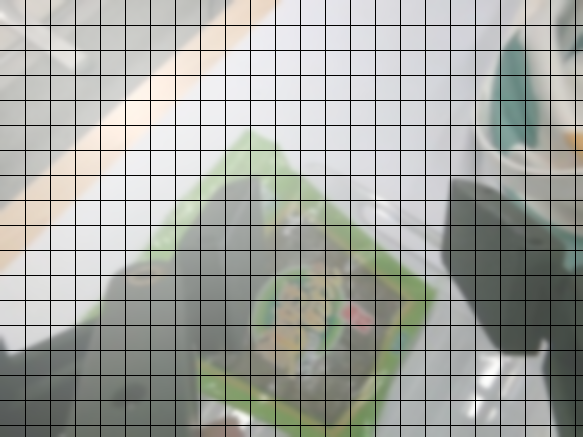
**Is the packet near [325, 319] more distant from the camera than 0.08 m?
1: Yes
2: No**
1

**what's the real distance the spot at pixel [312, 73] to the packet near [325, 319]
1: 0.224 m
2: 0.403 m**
1

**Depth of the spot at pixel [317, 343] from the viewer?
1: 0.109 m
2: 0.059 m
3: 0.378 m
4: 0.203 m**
4

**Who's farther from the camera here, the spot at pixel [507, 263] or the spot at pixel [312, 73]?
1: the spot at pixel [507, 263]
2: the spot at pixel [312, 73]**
2

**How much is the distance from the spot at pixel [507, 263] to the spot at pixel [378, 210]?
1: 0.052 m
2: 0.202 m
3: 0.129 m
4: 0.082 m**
2

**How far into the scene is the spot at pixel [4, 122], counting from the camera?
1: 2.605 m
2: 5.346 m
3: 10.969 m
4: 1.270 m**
4

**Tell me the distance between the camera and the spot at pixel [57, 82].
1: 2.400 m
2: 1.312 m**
2

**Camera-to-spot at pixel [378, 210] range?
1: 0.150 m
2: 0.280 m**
2

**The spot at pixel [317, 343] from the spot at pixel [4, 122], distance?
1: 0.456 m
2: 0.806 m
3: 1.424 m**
3

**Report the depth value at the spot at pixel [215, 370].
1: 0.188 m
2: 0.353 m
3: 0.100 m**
1

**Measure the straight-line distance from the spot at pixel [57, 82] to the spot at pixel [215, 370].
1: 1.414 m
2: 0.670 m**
1

